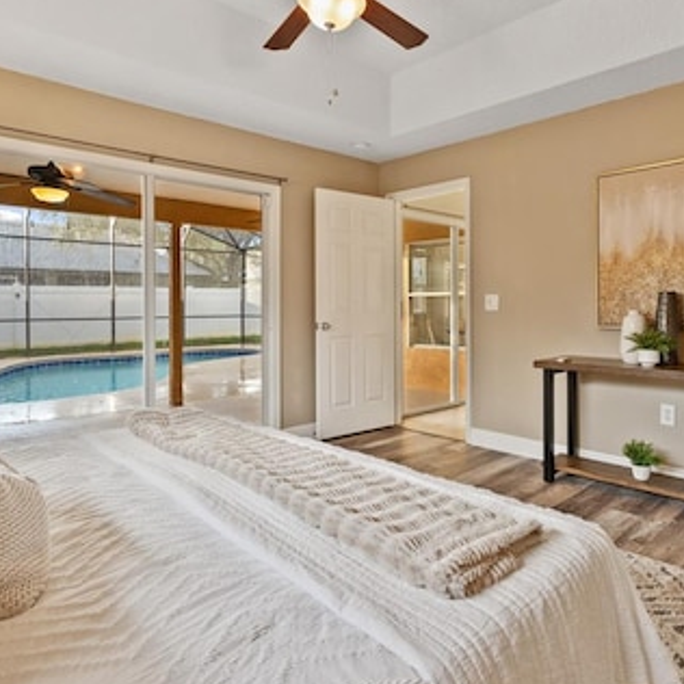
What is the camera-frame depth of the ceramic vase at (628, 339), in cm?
320.5
